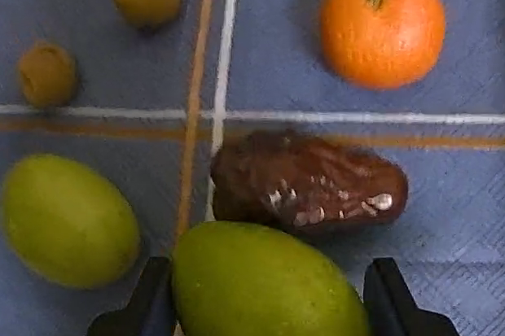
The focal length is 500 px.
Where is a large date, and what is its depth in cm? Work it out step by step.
Location: (310, 193)
Edges: (211, 166), (406, 205)
Size in the image = √((406 - 211)² + (205 - 166)²) = 199 px
Physical size ≈ 5.5 cm
Depth = focal length · physical size / size in the image = 500 · 5.5 / 199 = 13.8 cm
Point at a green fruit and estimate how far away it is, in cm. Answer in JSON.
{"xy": [273, 327], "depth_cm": 9.5}
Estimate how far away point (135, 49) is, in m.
0.185
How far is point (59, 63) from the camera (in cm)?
17.7
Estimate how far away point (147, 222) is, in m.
0.165
